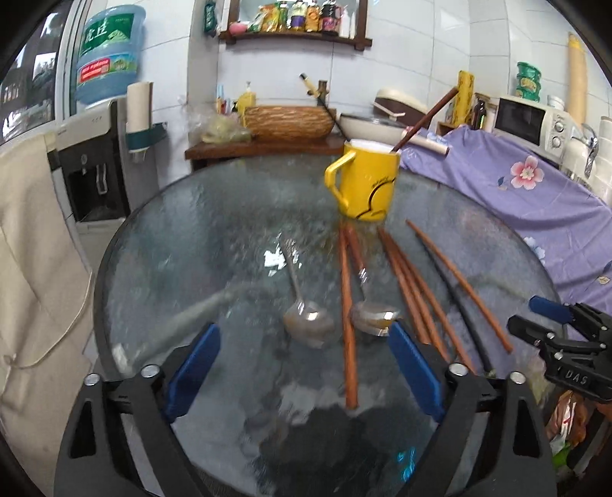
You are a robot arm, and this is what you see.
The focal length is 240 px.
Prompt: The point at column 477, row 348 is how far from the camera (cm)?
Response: 16.1 centimetres

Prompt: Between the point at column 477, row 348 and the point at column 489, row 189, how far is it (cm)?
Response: 78.9 centimetres

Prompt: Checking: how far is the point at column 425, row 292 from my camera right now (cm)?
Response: 21.4 centimetres

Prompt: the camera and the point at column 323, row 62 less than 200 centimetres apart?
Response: Yes

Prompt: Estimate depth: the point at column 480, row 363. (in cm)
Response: 14.9 centimetres

